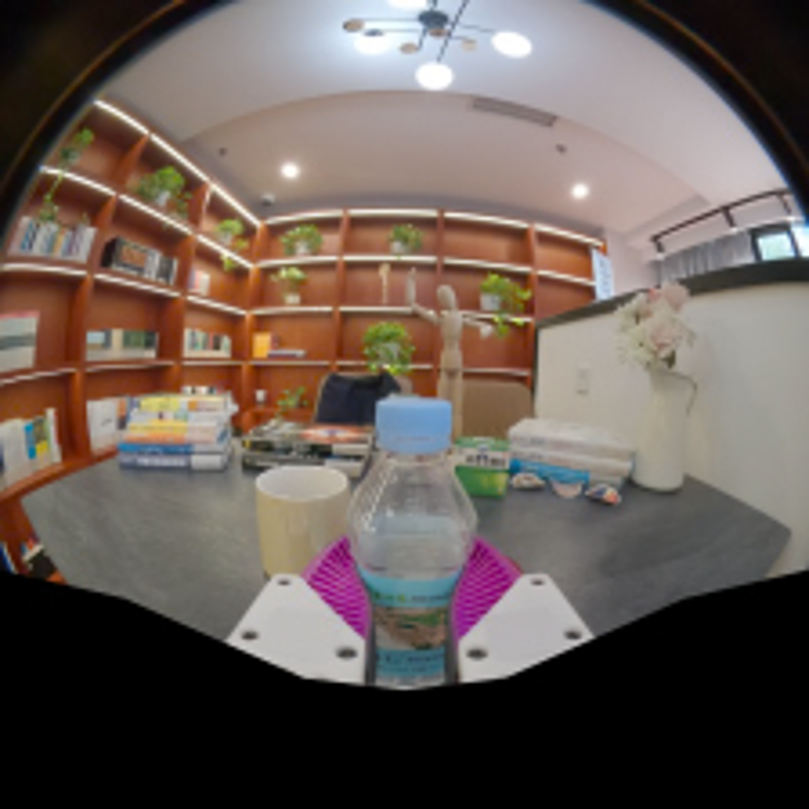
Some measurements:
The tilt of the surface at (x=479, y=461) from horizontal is 87°.
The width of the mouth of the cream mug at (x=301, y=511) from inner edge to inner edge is 7.2 centimeters.
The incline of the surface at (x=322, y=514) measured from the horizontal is 88°.
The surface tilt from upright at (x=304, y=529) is 3°.
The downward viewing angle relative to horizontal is 7°.
